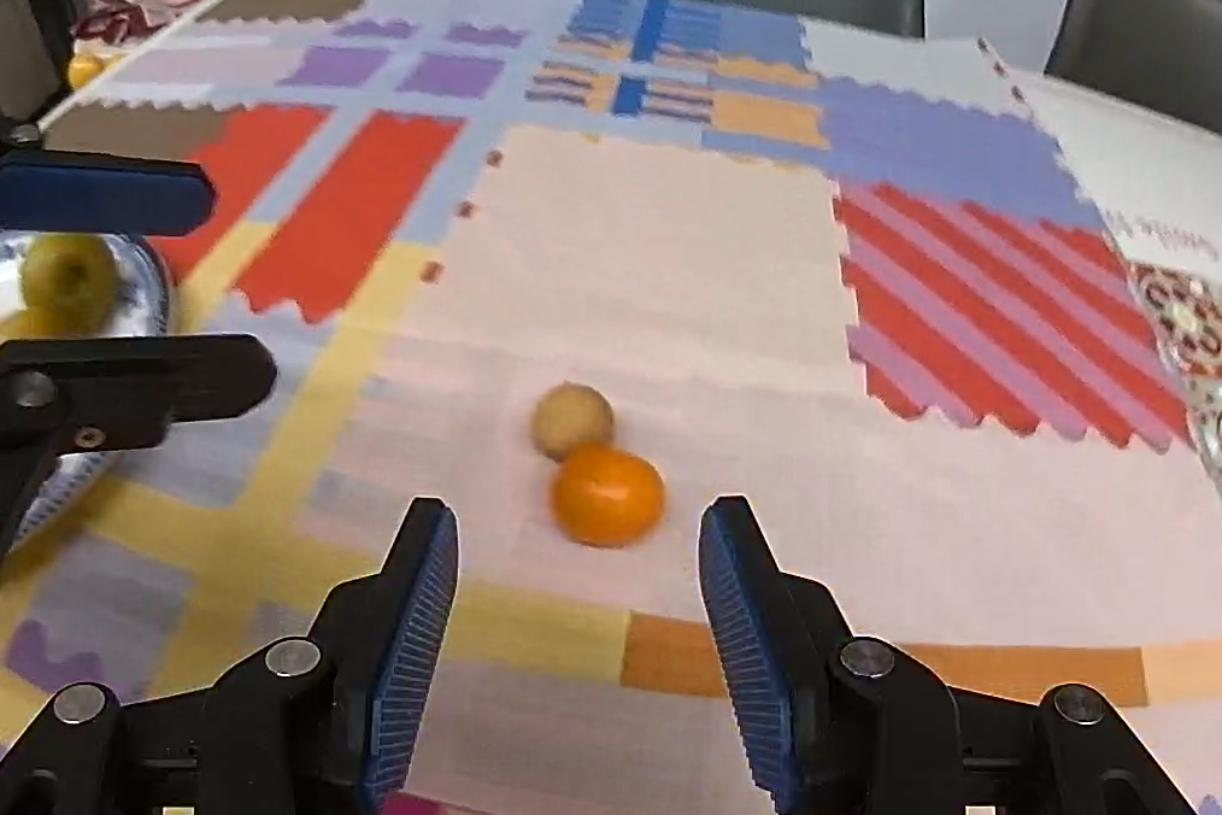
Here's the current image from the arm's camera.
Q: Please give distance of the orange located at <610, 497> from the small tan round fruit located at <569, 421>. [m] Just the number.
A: 0.033
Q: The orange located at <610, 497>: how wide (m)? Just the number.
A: 0.035
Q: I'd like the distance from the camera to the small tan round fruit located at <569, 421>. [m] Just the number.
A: 0.244
